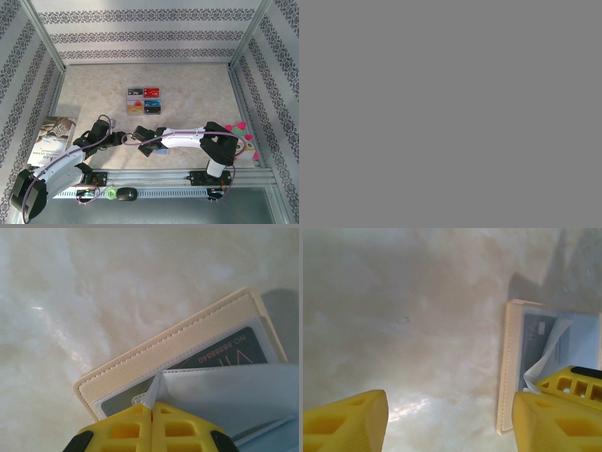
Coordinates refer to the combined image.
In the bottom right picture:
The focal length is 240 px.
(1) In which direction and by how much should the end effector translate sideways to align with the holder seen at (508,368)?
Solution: 4.6 cm to the right to line up with the holder seen at (508,368).
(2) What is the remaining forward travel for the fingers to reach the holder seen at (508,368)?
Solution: Roughly 8.2 cm.
